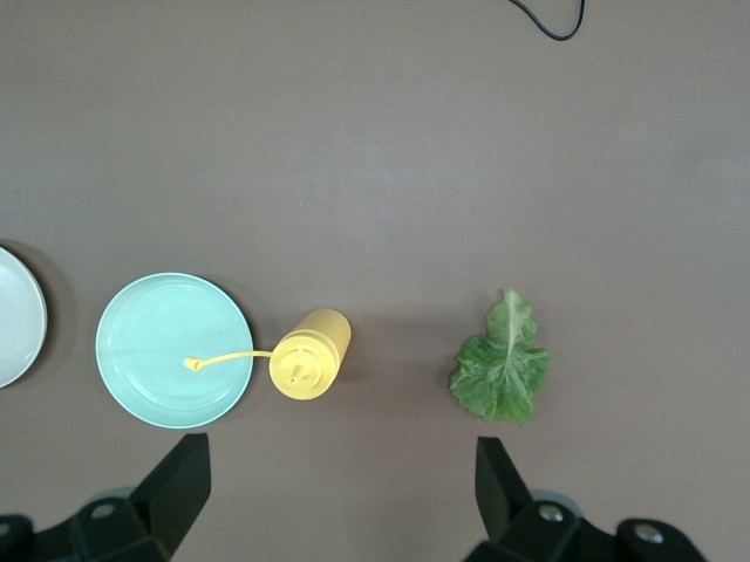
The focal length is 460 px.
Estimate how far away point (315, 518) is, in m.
0.606
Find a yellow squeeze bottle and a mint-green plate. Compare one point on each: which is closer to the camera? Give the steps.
Yellow squeeze bottle: at (306, 360), depth ≈ 40.6 cm
Mint-green plate: at (170, 316), depth ≈ 57.4 cm
Depths: 40.6 < 57.4
Closer to the camera: yellow squeeze bottle
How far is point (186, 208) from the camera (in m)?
0.569
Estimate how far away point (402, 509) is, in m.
0.602
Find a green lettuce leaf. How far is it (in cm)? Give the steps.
Location: (496, 379)
Edge pixels: (472, 411), (536, 328)
Size in pixels = √((536 − 472)² + (411 − 328)²) = 105 px
Real size ≈ 13.2 cm
Depth = focal length × real size / size in pixels = 460 × 13.2 / 105 = 57.8 cm
